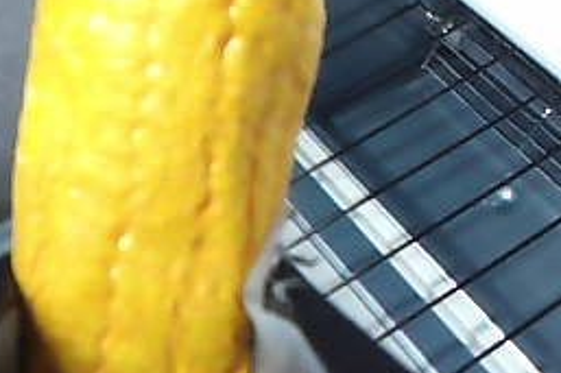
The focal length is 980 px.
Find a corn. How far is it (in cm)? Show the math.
Position in the image: (180, 1)
Opposite edges: (21, 132), (289, 168)
Size in pixels = √((289 − 21)² + (168 − 132)²) = 270 px
Physical size ≈ 3.2 cm
Depth = focal length × physical size ÷ size in pixels = 980 × 3.2 ÷ 270 = 11.6 cm
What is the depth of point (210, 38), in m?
0.11
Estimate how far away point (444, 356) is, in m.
0.39
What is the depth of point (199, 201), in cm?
11.0
